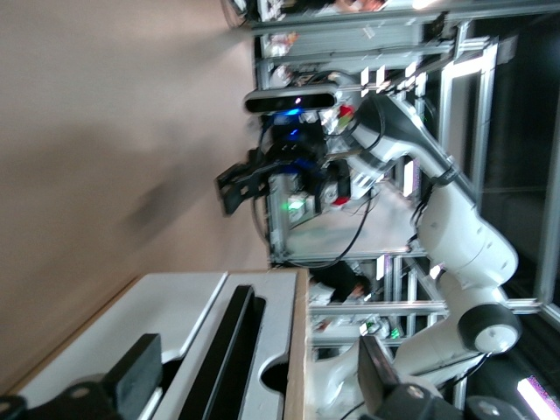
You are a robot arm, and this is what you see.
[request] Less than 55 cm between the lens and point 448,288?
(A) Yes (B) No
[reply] (B) No
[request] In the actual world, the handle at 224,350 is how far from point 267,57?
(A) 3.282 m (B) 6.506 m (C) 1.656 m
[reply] (C) 1.656 m
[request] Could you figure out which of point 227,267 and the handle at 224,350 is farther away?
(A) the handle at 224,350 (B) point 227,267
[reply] (B) point 227,267
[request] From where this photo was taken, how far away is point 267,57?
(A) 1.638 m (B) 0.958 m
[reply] (A) 1.638 m
